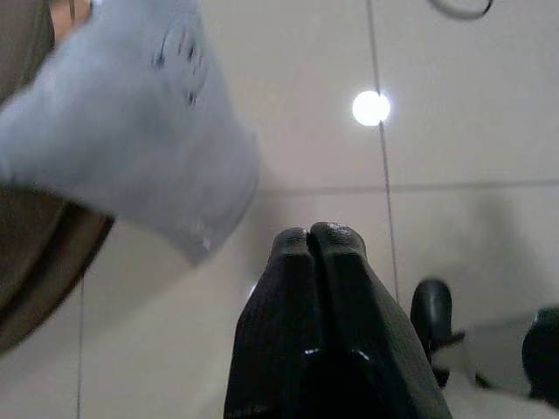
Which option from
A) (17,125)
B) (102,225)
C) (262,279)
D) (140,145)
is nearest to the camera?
(262,279)

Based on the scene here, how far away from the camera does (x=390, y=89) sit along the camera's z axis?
0.70 m

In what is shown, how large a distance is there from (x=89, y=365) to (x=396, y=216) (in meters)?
0.61

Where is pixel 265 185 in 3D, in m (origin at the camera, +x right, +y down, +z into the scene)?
(-0.026, -0.044, 0.667)

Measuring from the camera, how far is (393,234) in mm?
672

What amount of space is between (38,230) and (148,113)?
0.705 ft

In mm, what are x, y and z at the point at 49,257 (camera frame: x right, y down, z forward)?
(-313, 65, 488)

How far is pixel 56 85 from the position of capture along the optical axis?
29.5 cm

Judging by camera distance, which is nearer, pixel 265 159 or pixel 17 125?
pixel 17 125

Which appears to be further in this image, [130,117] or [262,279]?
[130,117]

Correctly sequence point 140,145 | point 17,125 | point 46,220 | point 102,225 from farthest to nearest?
point 102,225, point 46,220, point 140,145, point 17,125

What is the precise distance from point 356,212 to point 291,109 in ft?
0.77

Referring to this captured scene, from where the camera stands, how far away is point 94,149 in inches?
12.62

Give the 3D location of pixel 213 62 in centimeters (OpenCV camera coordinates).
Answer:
(-7.2, -16.0, 38.9)

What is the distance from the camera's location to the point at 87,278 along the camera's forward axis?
2.097ft

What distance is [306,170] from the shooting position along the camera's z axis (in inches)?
26.59

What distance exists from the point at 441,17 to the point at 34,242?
2.675 feet

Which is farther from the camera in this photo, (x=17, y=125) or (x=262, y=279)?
(x=17, y=125)

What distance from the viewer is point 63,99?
0.967ft

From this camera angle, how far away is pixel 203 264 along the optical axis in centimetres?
64.1

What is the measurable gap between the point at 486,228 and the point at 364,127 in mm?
304

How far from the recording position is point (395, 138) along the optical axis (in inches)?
27.22

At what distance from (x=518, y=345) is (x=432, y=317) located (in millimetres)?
270
